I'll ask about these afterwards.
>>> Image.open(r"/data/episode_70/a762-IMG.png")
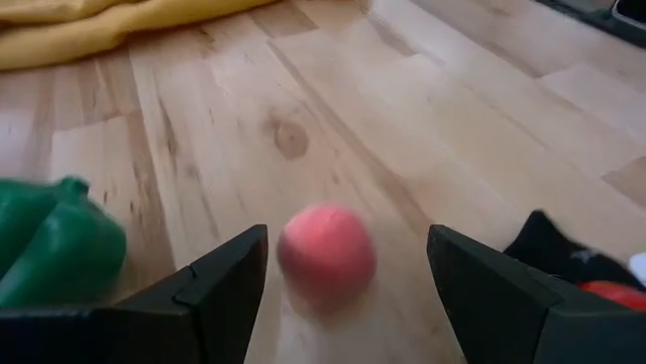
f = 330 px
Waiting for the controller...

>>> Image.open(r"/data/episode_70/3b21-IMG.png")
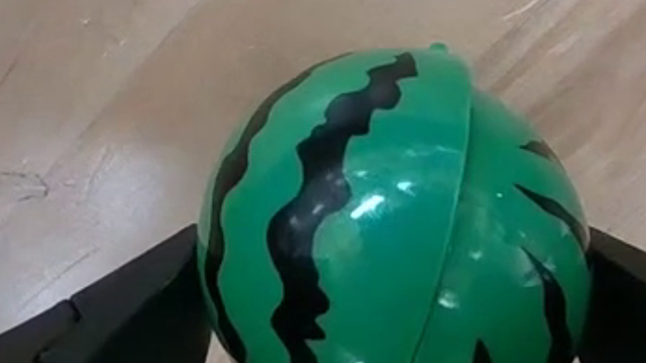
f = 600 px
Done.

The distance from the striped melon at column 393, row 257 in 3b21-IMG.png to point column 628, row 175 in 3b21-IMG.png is 8 cm.
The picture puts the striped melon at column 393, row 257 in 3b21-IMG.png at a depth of 7 cm.
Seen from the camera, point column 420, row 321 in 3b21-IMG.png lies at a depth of 7 cm.
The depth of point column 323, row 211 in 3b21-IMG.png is 7 cm.
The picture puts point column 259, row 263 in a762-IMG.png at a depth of 9 cm.
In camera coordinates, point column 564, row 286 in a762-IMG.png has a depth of 7 cm.
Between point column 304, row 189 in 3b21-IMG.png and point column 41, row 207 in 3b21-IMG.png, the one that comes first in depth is point column 304, row 189 in 3b21-IMG.png.
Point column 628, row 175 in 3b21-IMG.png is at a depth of 13 cm.
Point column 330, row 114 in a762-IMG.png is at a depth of 18 cm.
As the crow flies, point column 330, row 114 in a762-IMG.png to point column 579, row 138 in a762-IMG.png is 13 cm.
